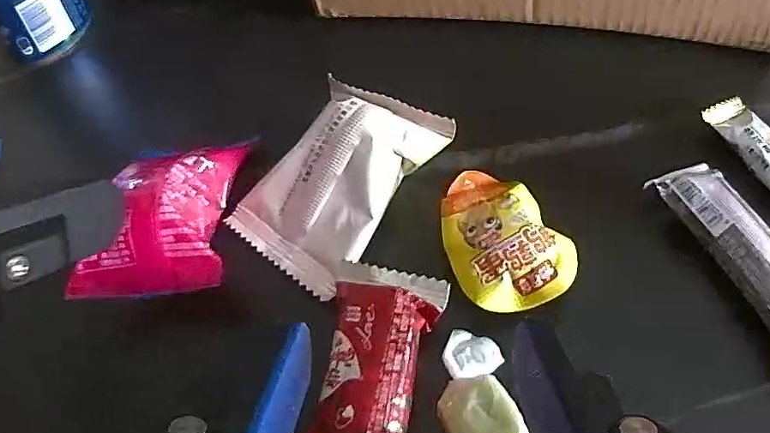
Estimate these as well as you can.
Is the long grey bar's center x pixel coordinate less than the pale green candy @ 482,411's?
Answer:
No.
To close the gap between the white packet @ 340,183 and the long grey bar by moving only the long grey bar, which way should the arm slide it in the image, left or right?
Answer:
Left.
Which way would a fan aimed from the white packet @ 340,183 at the yellow pouch push the air, left or right as seen by the camera?
Answer:
Right.
Which side of the red packet @ 370,385, left or right from the camera's view, can a gripper come in from sideways with no risk of bumping the yellow pouch?
Answer:
Left.
If you convert top-origin pixel y to y-up coordinates using y' = height - y, which has the larger y', the white packet @ 340,183 or the long grey bar?
Answer:
The white packet.
